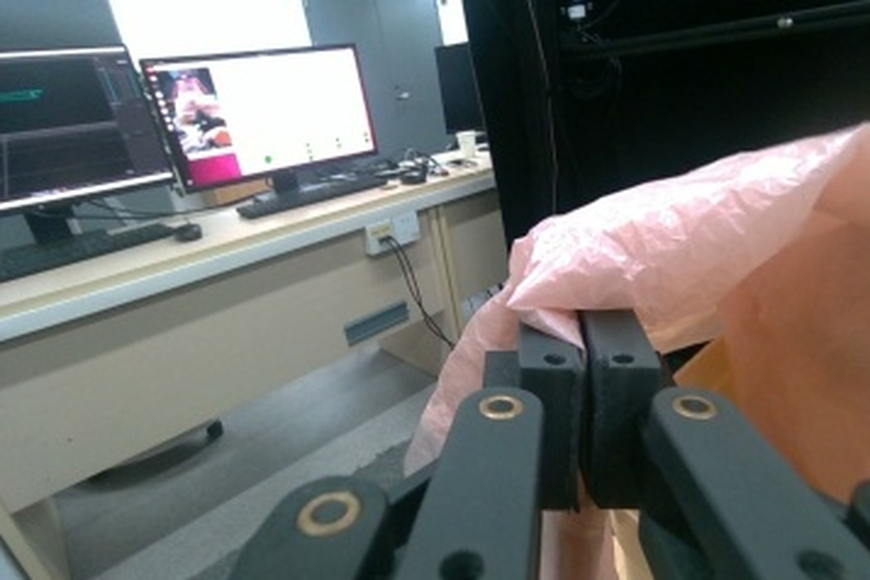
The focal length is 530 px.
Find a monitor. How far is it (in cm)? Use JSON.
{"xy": [261, 110], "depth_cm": 154.2}
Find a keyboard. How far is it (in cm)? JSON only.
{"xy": [322, 191], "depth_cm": 160.1}
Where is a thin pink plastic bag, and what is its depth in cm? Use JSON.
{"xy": [829, 249], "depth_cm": 14.0}
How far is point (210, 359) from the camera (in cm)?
126.6
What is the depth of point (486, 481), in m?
0.059
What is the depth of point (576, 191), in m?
1.521
